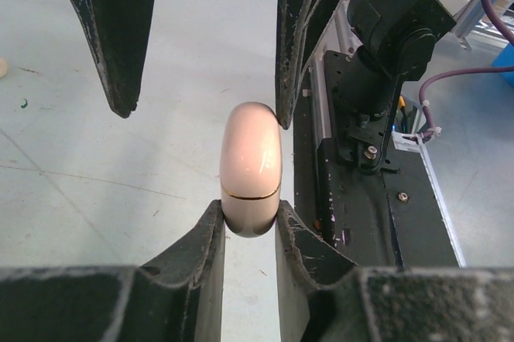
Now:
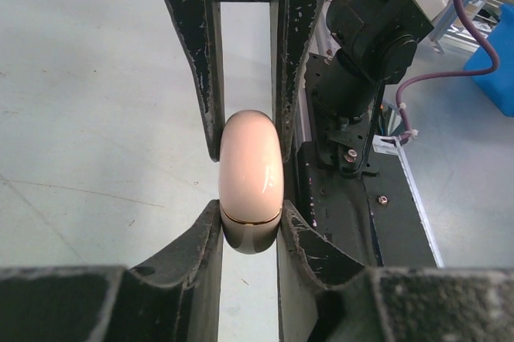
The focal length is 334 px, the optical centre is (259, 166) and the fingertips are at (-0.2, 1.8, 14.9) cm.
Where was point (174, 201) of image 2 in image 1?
[196, 194]
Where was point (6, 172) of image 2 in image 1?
[42, 164]
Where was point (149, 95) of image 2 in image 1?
[174, 93]
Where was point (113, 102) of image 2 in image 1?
[140, 99]
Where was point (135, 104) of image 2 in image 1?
[161, 101]
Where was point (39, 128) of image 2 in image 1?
[72, 123]
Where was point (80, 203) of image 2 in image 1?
[109, 193]
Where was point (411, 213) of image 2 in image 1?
[432, 211]
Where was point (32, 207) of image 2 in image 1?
[64, 196]
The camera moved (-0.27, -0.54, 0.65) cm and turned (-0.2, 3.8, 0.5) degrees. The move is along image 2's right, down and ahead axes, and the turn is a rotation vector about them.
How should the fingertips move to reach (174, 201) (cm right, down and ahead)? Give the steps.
In image 1: (196, 194)
Lens distortion: small
With the camera's turn undone = (196, 194) rotated by (0.2, -3.8, -0.5) degrees = (173, 194)
Shift in y = 194 − 201 = -7 px, too small to triangulate
Depth ≈ 27.0 cm
Right of the camera = (x − centre x) × depth / focal length = (174 − 259) × 27.0 / 334 = -6.9 cm
Down from the camera = (y − centre y) × depth / focal length = (201 − 166) × 27.0 / 334 = 2.8 cm
From the fingertips = (right, down, depth) − fingertips = (-6.9, 2.8, 27.0) − (-0.2, 1.8, 14.9) = (-6.7, 1.0, 12.1) cm
Is that point where the fingertips would close? no
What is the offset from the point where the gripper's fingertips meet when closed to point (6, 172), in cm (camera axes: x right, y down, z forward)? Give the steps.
In image 1: (42, 164)
Lens distortion: small
With the camera's turn undone = (42, 164) rotated by (0.2, -3.8, -0.5) degrees = (9, 165)
Shift in y = 165 − 172 = -7 px, too small to triangulate
Depth ≈ 24.4 cm
Right of the camera ≈ -18.7 cm
Down from the camera ≈ 0.5 cm
From the fingertips = (right, down, depth) − fingertips = (-18.7, 0.5, 24.4) − (-0.2, 1.8, 14.9) = (-18.5, -1.3, 9.5) cm
Is that point where the fingertips would close? no
